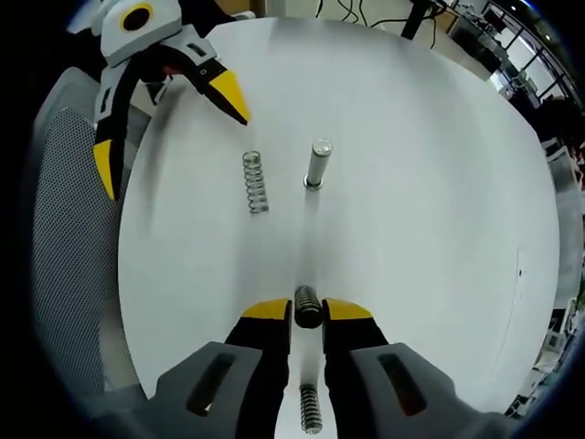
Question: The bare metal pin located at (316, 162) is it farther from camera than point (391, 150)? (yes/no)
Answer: No

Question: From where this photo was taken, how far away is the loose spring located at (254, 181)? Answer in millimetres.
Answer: 158 millimetres or so.

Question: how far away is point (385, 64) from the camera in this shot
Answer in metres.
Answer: I'd estimate 0.203 metres.

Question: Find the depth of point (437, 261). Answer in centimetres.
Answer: Depth: 14.8 centimetres.

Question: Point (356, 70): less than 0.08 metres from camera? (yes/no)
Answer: No

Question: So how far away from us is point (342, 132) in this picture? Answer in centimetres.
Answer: Estimated at 17.2 centimetres.

